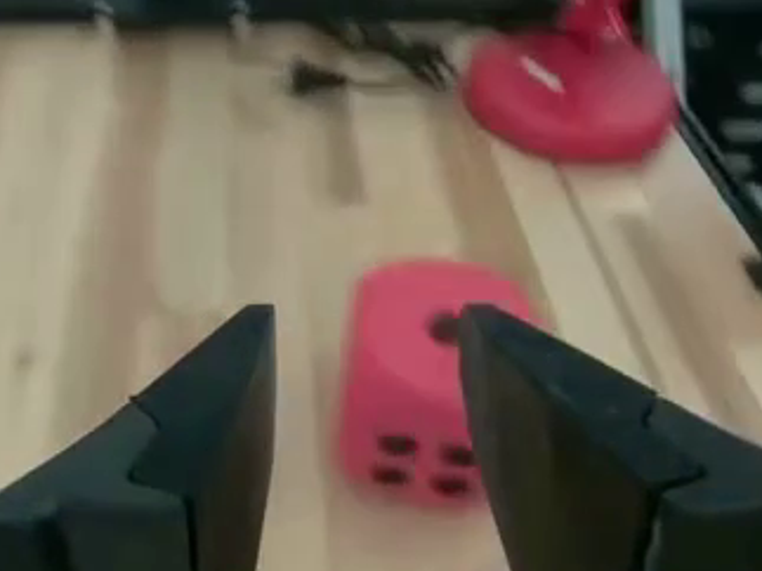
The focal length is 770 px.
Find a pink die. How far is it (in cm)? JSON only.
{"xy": [404, 430], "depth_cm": 29.5}
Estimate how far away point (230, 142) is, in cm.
51.4
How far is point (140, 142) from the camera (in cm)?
51.1
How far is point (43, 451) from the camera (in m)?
0.347
